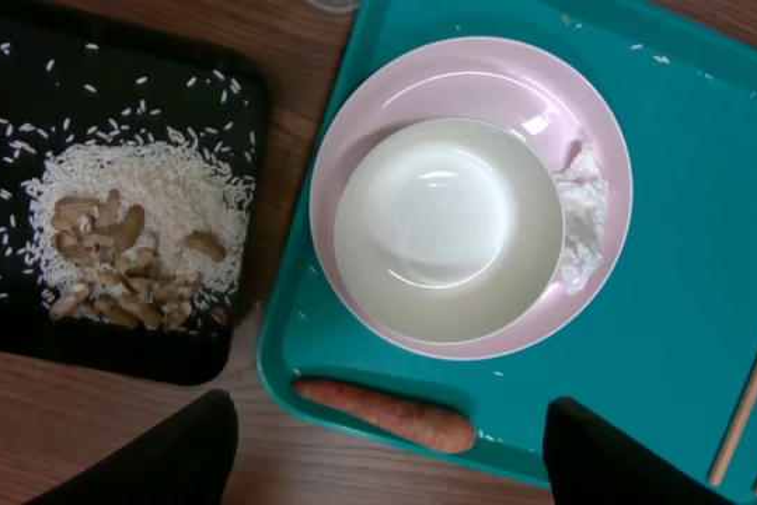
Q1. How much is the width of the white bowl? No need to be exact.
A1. approximately 5 in

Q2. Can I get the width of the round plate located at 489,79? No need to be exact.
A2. approximately 7 in

